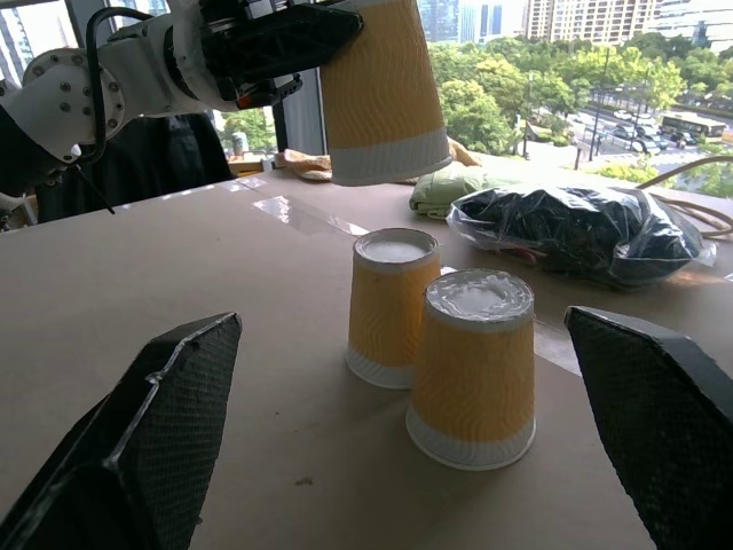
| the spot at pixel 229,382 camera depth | 9 centimeters. |
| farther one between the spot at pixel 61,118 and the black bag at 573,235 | The black bag at 573,235. |
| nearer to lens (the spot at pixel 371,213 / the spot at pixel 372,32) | The spot at pixel 372,32. |
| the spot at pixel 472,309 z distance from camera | 22 centimeters. |
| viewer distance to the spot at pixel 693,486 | 6 centimeters. |
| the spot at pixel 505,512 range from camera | 20 centimeters. |
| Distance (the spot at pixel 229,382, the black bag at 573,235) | 35 centimeters. |
